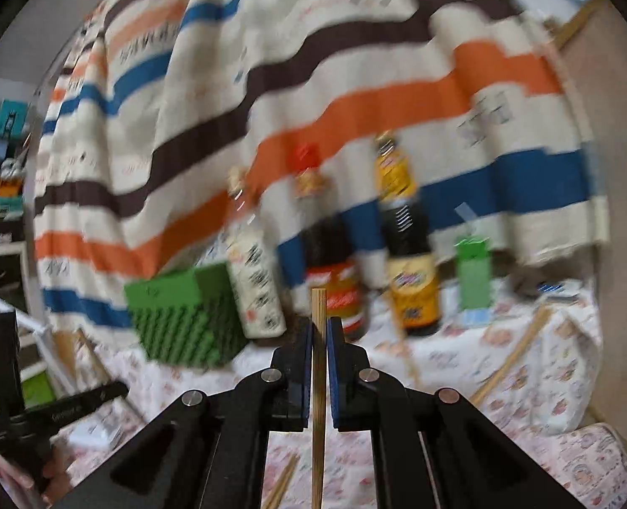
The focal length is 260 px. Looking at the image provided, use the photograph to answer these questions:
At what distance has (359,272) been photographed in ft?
1.181

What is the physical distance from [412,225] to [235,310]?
27.0cm

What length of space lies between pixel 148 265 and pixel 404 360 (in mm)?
455

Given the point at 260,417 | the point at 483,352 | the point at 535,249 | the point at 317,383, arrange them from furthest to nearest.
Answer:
1. the point at 483,352
2. the point at 535,249
3. the point at 317,383
4. the point at 260,417

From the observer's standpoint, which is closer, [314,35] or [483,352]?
[483,352]

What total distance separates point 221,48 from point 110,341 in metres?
0.638

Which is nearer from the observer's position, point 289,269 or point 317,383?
point 317,383

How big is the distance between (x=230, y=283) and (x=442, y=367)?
0.310 m

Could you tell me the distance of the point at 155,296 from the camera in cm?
31.8

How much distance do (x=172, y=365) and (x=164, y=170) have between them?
32.5 centimetres

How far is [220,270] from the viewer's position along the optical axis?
13.69 inches

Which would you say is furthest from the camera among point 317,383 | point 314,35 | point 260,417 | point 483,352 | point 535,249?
point 314,35

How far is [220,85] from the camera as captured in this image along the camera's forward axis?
37.2 centimetres

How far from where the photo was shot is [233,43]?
0.352 m

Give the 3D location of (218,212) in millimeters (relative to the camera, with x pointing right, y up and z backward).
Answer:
(-167, 75, -431)

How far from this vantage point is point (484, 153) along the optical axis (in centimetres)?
26.4

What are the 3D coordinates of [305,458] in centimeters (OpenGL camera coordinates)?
(-1.3, -28.1, -27.4)

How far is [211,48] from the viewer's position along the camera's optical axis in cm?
34.2

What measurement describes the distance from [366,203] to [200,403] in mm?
295

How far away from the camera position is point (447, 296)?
35.6 centimetres

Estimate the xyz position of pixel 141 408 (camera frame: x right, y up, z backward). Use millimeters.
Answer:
(-405, -357, -423)

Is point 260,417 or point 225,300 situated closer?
point 260,417

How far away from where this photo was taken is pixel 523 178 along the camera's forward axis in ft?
0.621
